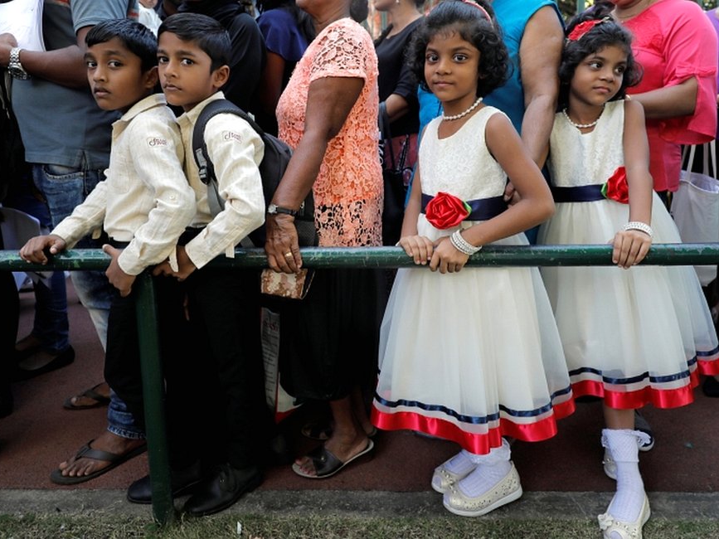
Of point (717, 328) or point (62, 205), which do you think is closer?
point (62, 205)

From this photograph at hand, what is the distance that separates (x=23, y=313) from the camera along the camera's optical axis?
4.43m

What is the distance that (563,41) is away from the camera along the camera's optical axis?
7.10 feet

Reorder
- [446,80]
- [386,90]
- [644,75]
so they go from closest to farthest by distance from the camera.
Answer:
[446,80], [644,75], [386,90]

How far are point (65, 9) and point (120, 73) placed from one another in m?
0.75

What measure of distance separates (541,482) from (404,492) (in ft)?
1.60

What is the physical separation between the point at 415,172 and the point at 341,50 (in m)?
0.46

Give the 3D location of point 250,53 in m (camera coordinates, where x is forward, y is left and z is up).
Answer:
(2.42, 0.40, 0.80)

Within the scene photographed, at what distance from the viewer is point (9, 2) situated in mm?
2486

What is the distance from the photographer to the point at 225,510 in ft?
7.11

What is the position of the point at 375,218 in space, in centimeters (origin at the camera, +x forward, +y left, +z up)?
(222, -5, 17)

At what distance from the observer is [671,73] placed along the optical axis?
229cm

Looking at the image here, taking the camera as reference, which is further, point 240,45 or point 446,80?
point 240,45

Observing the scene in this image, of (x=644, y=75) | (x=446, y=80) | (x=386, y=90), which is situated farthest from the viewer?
(x=386, y=90)

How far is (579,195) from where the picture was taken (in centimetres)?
211

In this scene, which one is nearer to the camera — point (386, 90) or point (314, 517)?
point (314, 517)

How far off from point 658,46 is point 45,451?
2.81m

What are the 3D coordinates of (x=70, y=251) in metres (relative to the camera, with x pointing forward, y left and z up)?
(1.91, 0.84, 0.05)

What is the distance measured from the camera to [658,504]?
211 cm

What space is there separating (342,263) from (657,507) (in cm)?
132

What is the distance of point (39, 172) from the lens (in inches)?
99.2

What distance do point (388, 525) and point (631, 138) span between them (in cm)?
144

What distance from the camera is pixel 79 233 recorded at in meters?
2.12
